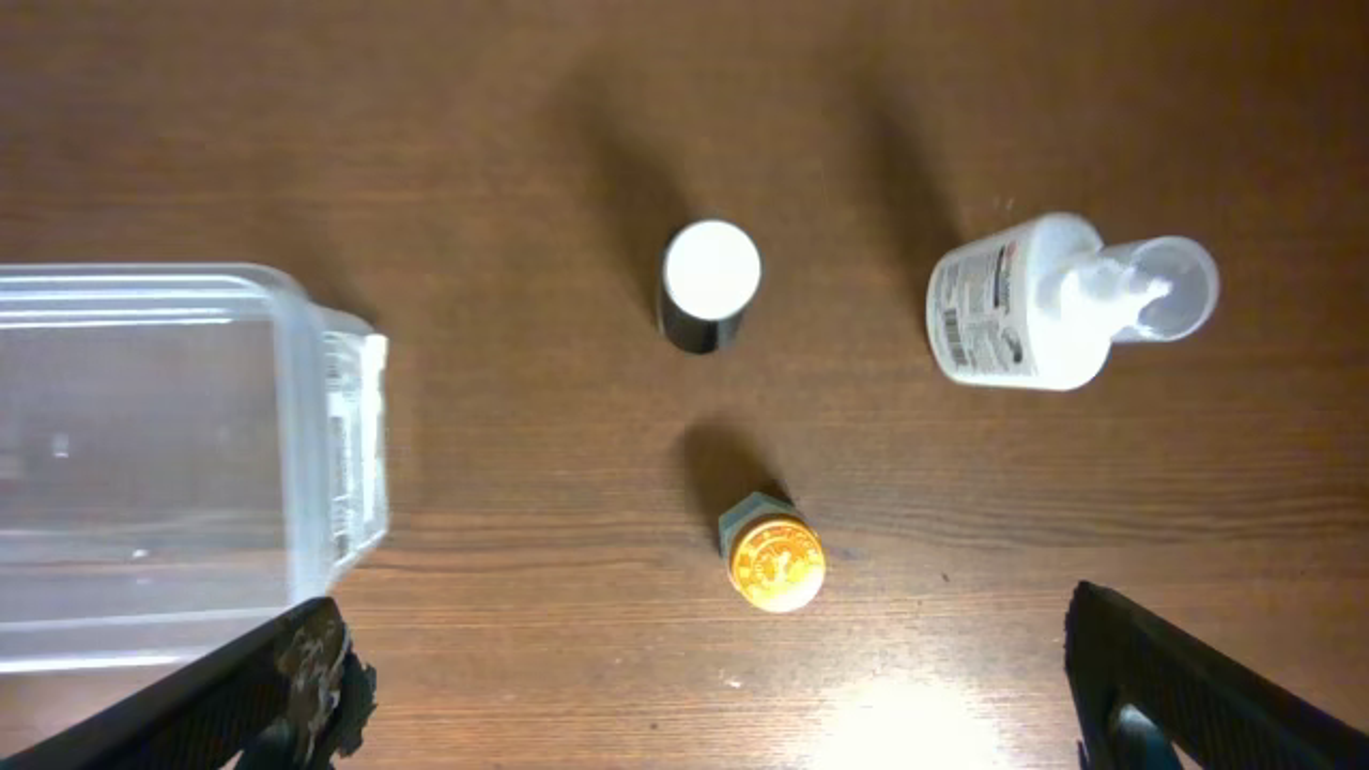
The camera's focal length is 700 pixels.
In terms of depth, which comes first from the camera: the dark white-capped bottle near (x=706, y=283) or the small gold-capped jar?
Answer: The dark white-capped bottle.
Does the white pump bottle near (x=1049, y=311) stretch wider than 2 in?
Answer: Yes.
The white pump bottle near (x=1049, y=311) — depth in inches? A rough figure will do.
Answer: 9 in.
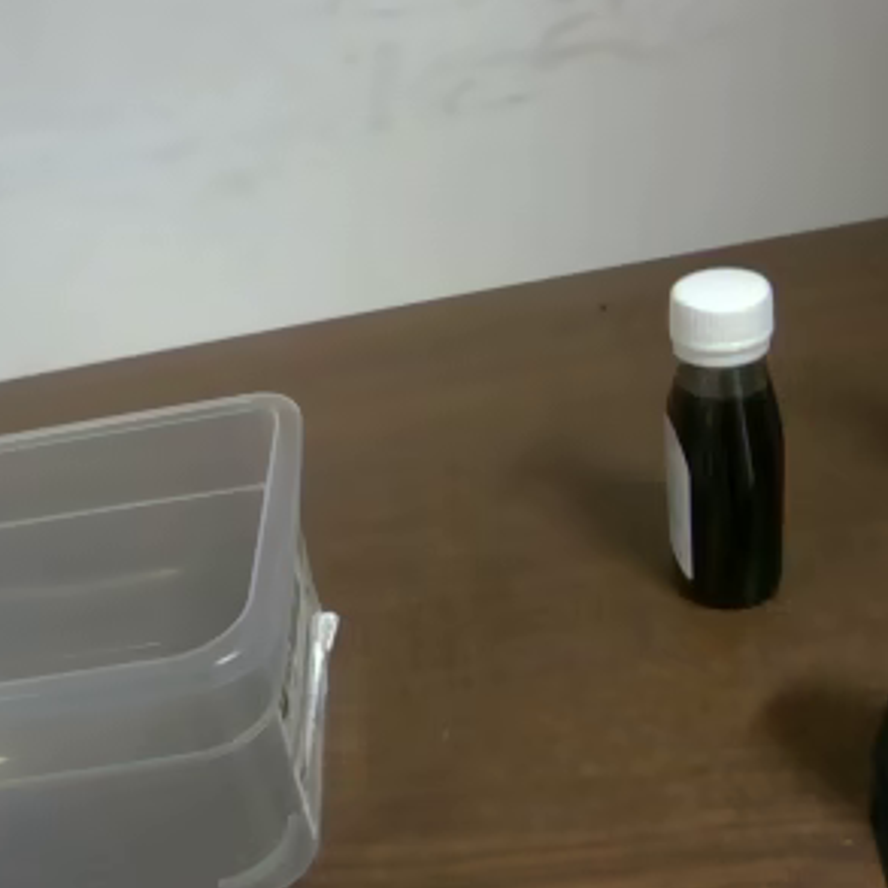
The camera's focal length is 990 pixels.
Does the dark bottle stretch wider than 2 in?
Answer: No.
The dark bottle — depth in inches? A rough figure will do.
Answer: 12 in.
